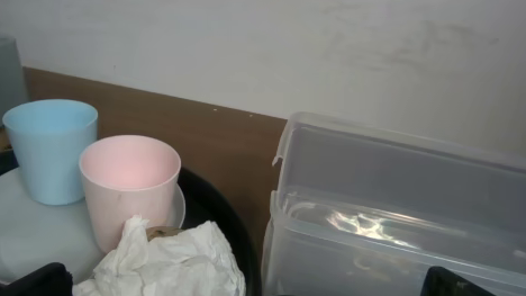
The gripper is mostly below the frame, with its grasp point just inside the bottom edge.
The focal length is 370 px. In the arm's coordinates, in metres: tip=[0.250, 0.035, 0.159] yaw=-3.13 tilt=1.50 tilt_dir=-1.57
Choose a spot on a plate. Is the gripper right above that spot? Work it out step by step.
Plate: at (18, 234)
Spot straight below the gripper: below the picture
Error right in the picture ≈ -0.178 m
Error up in the picture ≈ 0.174 m
Picture right, in the arm's axes = (cos(yaw), sin(yaw)) = (cos(-3.13), sin(-3.13)) = (-1.000, -0.012)
Picture up, in the arm's axes = (-sin(yaw), cos(yaw)) = (0.012, -1.000)
Move = error right × picture right + error up × picture up = -0.178 × (-1.000, -0.012) + 0.174 × (0.012, -1.000) = (0.180, -0.172) m
Goal = tip + move = (0.250, 0.035) + (0.180, -0.172) = (0.430, -0.137) m
Length of the move = √(0.180² + (-0.172)²) = 0.249 m
Lined up (within 0.02 m)? 0.249 ≥ 0.02, so no
